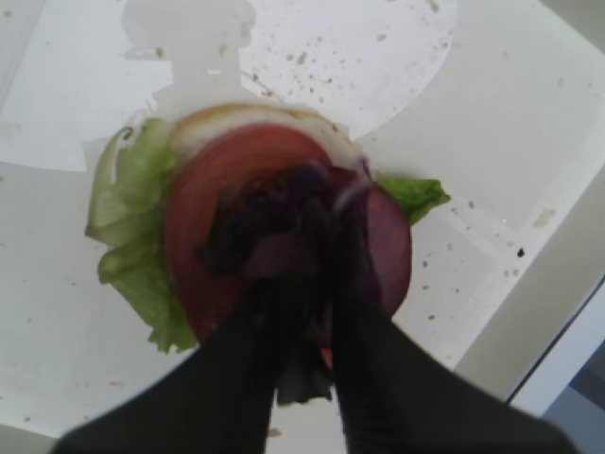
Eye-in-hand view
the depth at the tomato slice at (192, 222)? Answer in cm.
About 13.1 cm.
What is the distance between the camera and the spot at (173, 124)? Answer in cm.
About 14.0 cm.
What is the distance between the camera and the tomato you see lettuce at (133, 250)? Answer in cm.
About 13.7 cm.
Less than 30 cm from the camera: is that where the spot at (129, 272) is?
Yes.
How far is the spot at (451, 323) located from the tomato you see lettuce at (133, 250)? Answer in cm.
About 13.8 cm.
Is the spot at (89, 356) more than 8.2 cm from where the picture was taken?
Yes.
